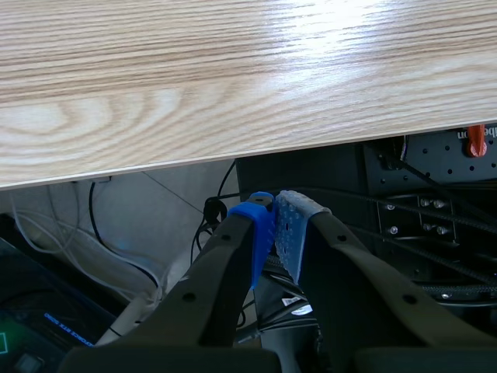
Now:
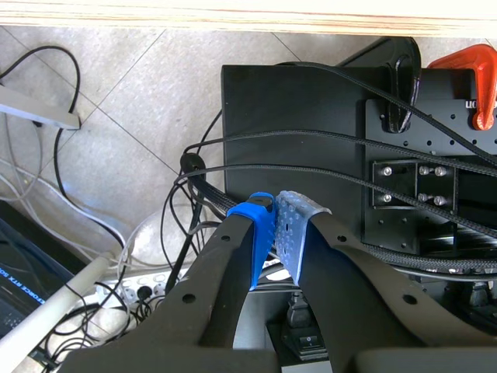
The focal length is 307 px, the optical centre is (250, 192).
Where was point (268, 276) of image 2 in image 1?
[292, 312]
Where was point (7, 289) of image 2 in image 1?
[59, 336]
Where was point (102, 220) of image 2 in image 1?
[136, 262]
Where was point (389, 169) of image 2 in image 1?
[392, 205]
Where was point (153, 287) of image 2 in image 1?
hidden
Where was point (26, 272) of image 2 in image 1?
[73, 320]
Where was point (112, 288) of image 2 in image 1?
hidden
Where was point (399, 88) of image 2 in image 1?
hidden
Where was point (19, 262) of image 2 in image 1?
[66, 309]
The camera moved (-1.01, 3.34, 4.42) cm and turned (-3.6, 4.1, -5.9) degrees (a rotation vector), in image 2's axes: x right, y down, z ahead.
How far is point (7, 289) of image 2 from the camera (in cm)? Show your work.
In image 1: (59, 336)
Lens distortion: small
Corrected for the turn = (59, 336) rotated by (3.6, -4.1, 5.9) degrees = (19, 298)
Disparity in x = 19 - 7 = 12 px
Pixels from centre = 19 - 250 = -231 px
Depth = (focal length · move right - pixels from centre · move ahead) / disparity = (307 · (-1.01) - (-231) · 4.42) / 12 = (-310.07 - (-1021.02)) / 12 = 710.95 / 12 = 59.2 cm
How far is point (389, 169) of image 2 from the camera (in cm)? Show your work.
In image 1: (392, 205)
Lens distortion: small
Corrected for the turn = (392, 205) rotated by (3.6, -4.1, 5.9) degrees = (365, 199)
Disparity in y = 199 - 169 = 30 px
Pixels from centre = 199 - 192 = 7 px
Depth = (focal length · move down - pixels from centre · move ahead) / disparity = (307 · 3.34 - 7 · 4.42) / 30 = (1025.38 - 30.94) / 30 = 994.44 / 30 = 33.1 cm
